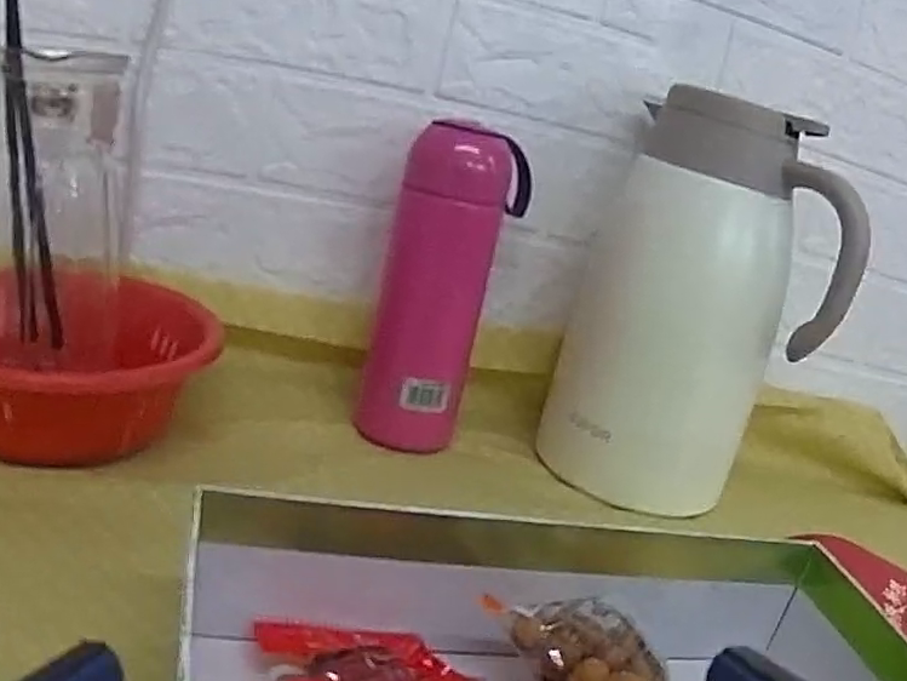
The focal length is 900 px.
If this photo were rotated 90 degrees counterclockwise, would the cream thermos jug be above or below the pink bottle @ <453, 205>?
Above.
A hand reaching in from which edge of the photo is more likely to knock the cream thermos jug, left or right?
Right.
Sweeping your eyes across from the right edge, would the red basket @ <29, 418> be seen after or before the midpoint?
After.
